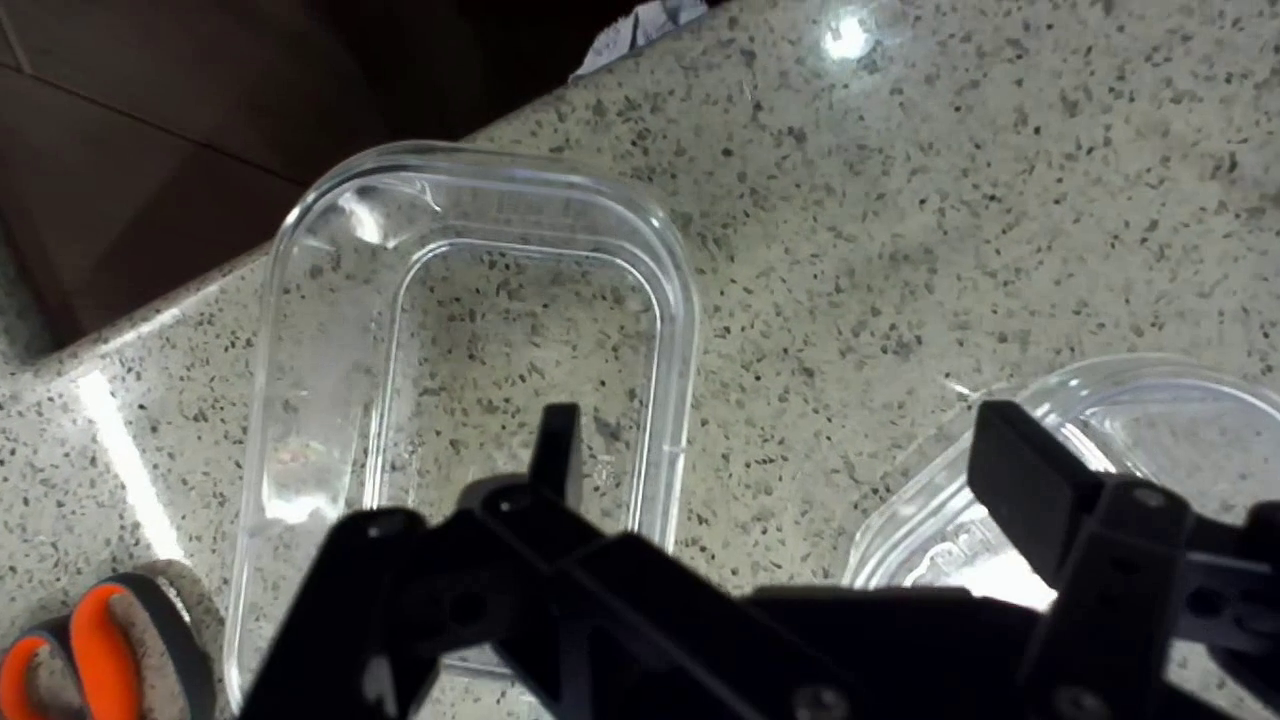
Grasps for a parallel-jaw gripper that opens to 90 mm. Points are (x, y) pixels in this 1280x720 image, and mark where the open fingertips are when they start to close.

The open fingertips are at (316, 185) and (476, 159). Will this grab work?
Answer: No

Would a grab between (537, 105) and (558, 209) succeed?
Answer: No

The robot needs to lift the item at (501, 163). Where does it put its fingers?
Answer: [[397, 120], [411, 225]]

